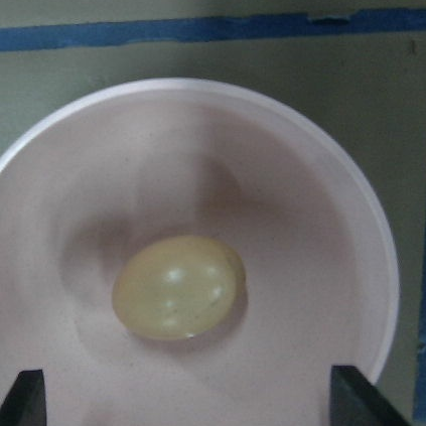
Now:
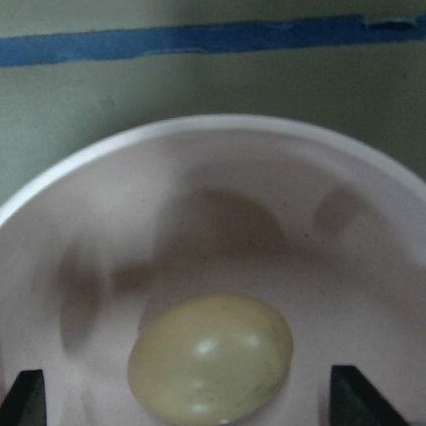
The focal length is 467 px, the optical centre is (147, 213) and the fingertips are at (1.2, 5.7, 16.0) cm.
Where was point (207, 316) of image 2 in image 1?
[176, 250]
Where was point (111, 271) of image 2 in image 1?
[101, 218]
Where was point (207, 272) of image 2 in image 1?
[181, 221]
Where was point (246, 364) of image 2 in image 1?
[204, 285]
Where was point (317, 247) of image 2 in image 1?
[267, 201]
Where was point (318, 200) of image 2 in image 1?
[265, 159]
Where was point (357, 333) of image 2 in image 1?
[297, 270]
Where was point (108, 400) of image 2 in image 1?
[97, 326]
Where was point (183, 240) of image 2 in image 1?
[161, 195]
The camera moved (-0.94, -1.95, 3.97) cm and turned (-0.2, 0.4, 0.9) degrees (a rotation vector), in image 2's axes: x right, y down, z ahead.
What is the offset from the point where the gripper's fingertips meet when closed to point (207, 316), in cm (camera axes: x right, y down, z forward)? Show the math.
Match in image 1: (176, 250)
Lens distortion: small
Without the rotation = (176, 250) rotated by (0.2, -0.4, -0.9) degrees = (173, 248)
Disparity in y = 248 - 316 = -68 px
Pixels from centre = 248 - 213 = 35 px
Depth = (focal length * move down - pixels from centre * move ahead) / disparity = (467 * (-1.95) - 35 * 3.97) / (-68) = (-910.65 - 138.95) / (-68) = -1049.6 / (-68) = 15.4 cm
Right of the camera = (x - centre x) * depth / focal length = (207 - 147) * 15.4 / 467 = 2.0 cm
Down from the camera = (y - centre y) * depth / focal length = (316 - 213) * 15.4 / 467 = 3.4 cm
From the fingertips = (right, down, depth) - fingertips = (2.0, 3.4, 15.4) - (1.2, 5.7, 16.0) = (0.8, -2.3, -0.6) cm
If I closed now, would that point be between the fingertips? no
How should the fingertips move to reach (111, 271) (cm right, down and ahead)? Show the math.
Match in image 1: (101, 218)
Lens distortion: small
Without the rotation = (101, 218) rotated by (0.2, -0.4, -0.9) degrees = (98, 217)
Disparity in y = 217 - 271 = -54 px
Pixels from centre = 217 - 213 = 4 px
Depth = (focal length * move down - pixels from centre * move ahead) / disparity = (467 * (-1.95) - 4 * 3.97) / (-54) = (-910.65 - 15.88) / (-54) = -926.53 / (-54) = 17.2 cm
Right of the camera = (x - centre x) * depth / focal length = (111 - 147) * 17.2 / 467 = -1.3 cm
Down from the camera = (y - centre y) * depth / focal length = (271 - 213) * 17.2 / 467 = 2.1 cm
From the fingertips = (right, down, depth) - fingertips = (-1.3, 2.1, 17.2) - (1.2, 5.7, 16.0) = (-2.5, -3.6, 1.2) cm
If I closed now, would that point be between the fingertips? no
